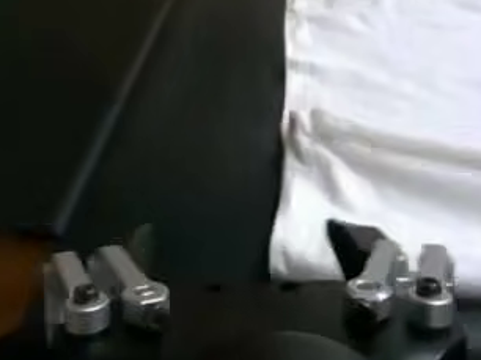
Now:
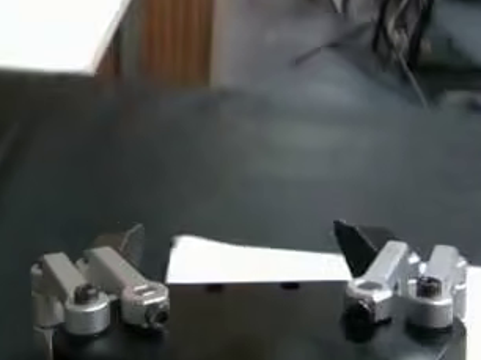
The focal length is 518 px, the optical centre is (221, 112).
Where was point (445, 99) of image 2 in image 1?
out of view
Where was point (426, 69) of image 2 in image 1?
out of view
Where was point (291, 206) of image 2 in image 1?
out of view
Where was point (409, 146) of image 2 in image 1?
out of view
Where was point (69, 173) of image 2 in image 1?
out of view
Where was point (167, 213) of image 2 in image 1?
out of view
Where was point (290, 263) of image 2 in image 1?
out of view
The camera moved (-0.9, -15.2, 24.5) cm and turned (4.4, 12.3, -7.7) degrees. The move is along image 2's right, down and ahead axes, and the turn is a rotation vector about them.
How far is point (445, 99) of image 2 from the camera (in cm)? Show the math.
Match in image 1: out of view, so can't triangulate
Estimated depth ≈ 218.9 cm
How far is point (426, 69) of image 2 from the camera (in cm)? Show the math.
Match in image 1: out of view, so can't triangulate
Estimated depth ≈ 246.1 cm
